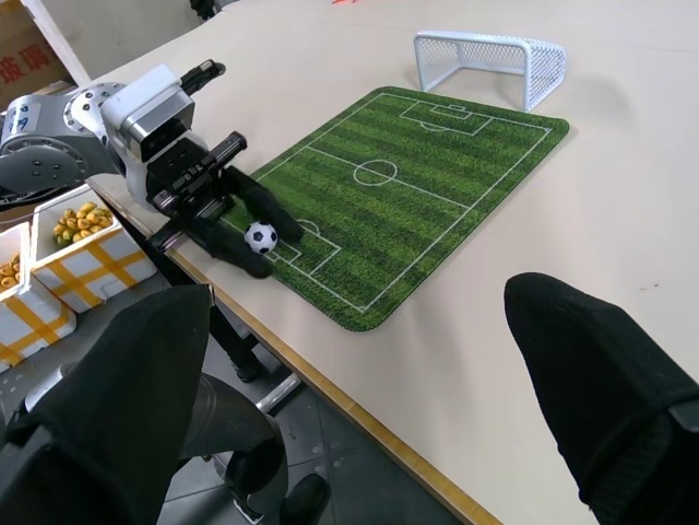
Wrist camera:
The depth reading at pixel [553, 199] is 27.8 cm.
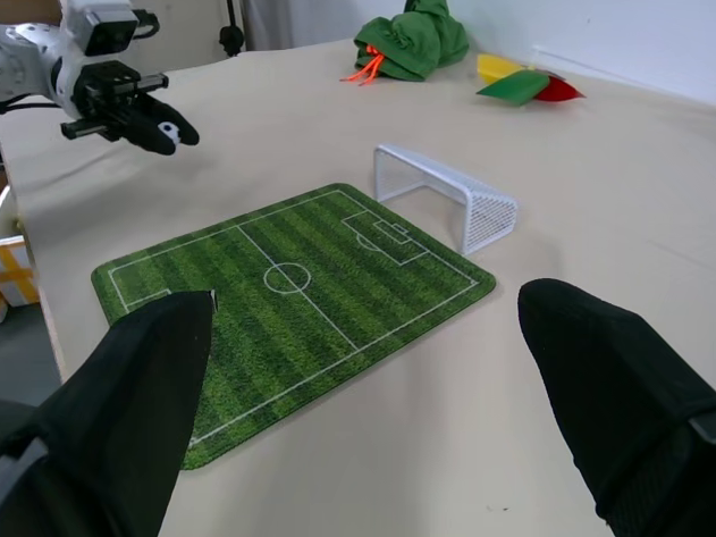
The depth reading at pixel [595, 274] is 33.4 cm.
